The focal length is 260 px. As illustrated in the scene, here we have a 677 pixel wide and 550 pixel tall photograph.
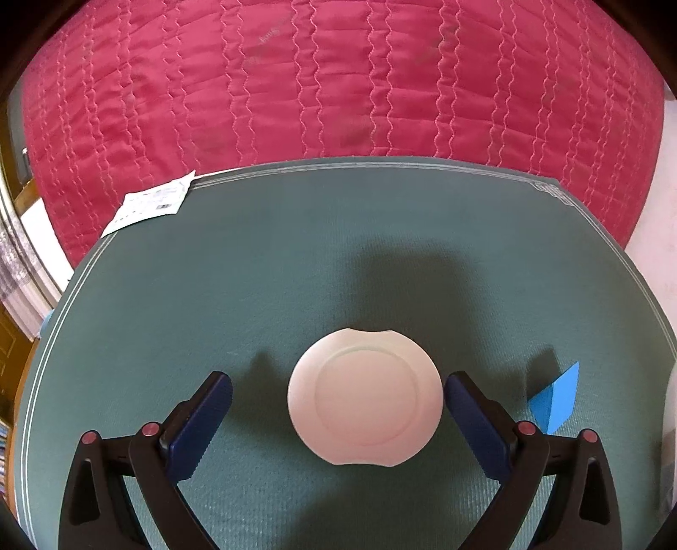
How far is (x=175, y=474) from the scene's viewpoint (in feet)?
0.17

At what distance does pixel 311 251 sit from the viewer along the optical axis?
0.19 metres

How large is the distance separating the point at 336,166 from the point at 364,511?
343mm

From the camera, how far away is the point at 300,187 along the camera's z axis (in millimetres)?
265

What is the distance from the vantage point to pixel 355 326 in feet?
0.47

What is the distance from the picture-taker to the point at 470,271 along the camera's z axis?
0.17 metres

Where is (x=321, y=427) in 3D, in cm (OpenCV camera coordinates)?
(-0.6, 4.8, 8.6)

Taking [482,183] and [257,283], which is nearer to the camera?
[257,283]

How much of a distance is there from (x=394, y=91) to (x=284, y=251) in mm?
295

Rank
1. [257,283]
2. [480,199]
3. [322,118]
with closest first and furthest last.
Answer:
[257,283], [480,199], [322,118]

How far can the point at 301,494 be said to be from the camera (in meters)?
0.08

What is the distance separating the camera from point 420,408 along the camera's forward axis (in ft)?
0.29

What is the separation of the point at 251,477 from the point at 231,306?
0.338ft

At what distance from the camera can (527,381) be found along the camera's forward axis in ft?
0.37

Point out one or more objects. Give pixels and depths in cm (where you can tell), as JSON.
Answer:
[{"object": "quilted red cover", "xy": [339, 84], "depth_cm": 26.9}, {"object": "printed paper slip", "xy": [147, 204], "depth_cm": 27.0}, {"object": "blue block", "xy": [554, 397]}, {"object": "white round disc", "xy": [367, 397], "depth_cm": 9.3}]

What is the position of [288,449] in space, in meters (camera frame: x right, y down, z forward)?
(-0.022, 0.067, 0.098)

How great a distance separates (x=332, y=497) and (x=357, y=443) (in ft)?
0.10

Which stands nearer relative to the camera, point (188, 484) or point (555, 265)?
point (188, 484)
